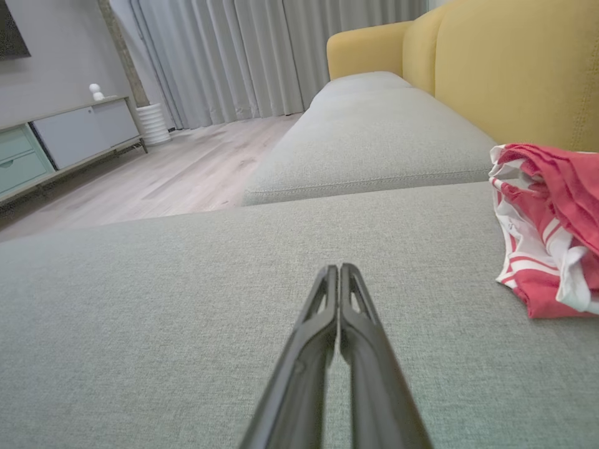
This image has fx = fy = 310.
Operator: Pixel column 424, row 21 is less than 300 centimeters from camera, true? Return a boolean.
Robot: true
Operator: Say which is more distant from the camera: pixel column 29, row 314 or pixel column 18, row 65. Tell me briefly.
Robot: The farther one is pixel column 18, row 65.
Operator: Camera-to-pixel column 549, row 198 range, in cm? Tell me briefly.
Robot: Somewhere near 20 centimeters.
